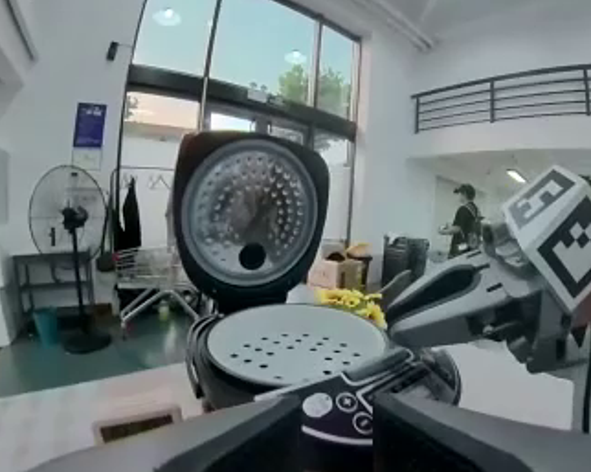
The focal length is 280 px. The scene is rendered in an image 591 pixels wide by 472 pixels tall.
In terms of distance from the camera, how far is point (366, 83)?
4415mm

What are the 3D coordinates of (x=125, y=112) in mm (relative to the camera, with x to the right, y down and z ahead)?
(-1909, -1385, 2825)

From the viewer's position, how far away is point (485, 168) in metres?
4.55

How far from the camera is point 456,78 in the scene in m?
4.18

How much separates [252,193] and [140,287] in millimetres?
2430

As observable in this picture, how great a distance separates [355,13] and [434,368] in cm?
554.0

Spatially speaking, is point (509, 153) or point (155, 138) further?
point (509, 153)

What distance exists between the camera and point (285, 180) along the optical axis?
0.46 metres

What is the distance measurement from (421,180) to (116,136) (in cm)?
512.3

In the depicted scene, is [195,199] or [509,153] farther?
[509,153]

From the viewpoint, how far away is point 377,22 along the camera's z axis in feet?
14.11

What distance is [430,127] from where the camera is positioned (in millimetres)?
4706

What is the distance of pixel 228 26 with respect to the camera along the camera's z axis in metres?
3.35

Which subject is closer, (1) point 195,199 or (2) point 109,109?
(1) point 195,199

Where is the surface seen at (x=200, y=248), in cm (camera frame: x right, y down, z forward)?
(-14.2, 1.8, 41.2)

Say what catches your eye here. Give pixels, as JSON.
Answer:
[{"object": "cooker", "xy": [290, 342]}]

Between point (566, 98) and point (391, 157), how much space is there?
118.57 inches

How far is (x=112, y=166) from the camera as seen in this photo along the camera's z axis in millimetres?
2625
